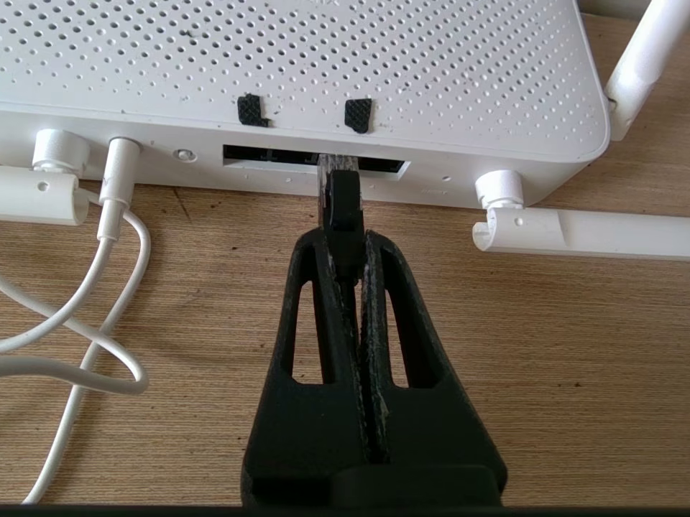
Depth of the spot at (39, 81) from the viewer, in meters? I'd say 0.113 meters.
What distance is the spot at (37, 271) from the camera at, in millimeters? About 128 millimeters from the camera.
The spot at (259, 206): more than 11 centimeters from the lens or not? yes
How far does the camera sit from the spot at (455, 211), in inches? Estimated at 6.7 inches.
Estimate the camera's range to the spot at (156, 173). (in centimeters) Estimated at 13.8 centimeters.
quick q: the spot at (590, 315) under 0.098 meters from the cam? no
